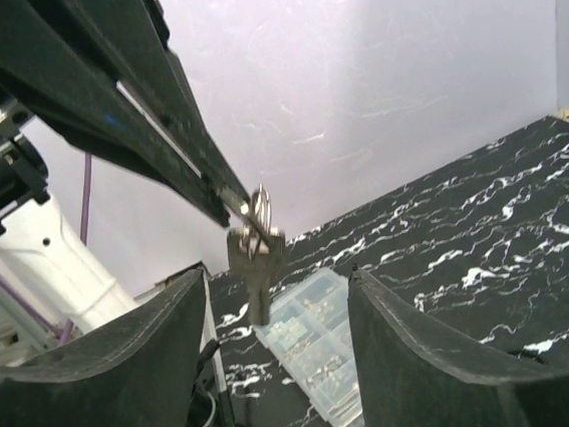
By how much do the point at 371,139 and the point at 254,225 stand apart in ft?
2.232

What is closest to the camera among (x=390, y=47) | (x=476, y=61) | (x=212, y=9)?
(x=212, y=9)

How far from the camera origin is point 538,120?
2.675 ft

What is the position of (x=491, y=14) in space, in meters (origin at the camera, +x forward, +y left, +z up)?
(0.719, -0.340, 0.326)

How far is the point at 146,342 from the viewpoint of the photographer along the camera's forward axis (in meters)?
0.084

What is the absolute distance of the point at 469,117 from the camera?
0.801 m

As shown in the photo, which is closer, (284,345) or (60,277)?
(60,277)

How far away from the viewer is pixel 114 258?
29.91 inches

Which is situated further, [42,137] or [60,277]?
[42,137]

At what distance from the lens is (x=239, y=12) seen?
2.065 feet

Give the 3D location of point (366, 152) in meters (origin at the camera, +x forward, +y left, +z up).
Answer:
(0.784, -0.147, 0.109)

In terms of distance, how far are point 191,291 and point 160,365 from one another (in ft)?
0.111

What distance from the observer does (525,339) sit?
1.558 ft

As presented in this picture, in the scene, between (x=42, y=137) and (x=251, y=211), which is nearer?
(x=251, y=211)

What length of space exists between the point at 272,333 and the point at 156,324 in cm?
49.0

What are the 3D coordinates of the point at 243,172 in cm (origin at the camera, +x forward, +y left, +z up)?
(74.6, 7.0, 7.0)

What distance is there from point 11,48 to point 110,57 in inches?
0.92

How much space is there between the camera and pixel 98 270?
1.357 ft

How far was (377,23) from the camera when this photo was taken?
26.91 inches

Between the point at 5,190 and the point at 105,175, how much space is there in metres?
0.334

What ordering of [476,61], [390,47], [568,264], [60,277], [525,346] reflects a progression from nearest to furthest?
[60,277], [525,346], [568,264], [390,47], [476,61]

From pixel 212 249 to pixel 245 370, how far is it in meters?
0.278

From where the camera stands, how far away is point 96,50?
4.64 inches
